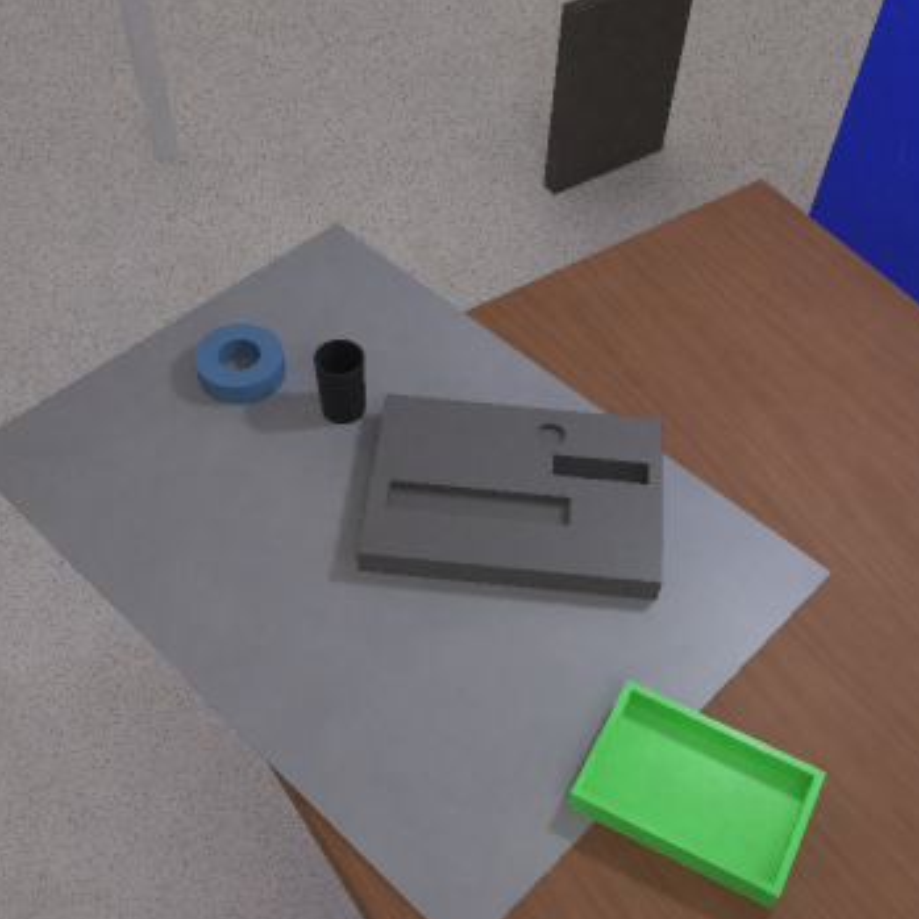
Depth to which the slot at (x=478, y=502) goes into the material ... 0.009 metres
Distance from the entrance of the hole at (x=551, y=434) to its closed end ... 0.006 metres
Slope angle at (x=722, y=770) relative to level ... 0 degrees
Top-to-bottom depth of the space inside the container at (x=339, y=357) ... 0.050 metres
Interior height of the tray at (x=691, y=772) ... 0.015 metres
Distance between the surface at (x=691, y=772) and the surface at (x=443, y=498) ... 0.250 metres
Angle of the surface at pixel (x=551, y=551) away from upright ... 90 degrees
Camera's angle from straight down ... 39 degrees
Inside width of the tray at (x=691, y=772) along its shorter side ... 0.075 metres
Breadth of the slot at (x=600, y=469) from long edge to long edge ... 0.019 metres
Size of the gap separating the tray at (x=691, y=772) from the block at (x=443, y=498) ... 0.074 metres
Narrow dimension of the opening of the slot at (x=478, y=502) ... 0.024 metres
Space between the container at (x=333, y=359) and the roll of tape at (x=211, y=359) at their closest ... 0.036 metres
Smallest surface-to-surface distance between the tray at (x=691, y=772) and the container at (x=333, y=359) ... 0.288 metres
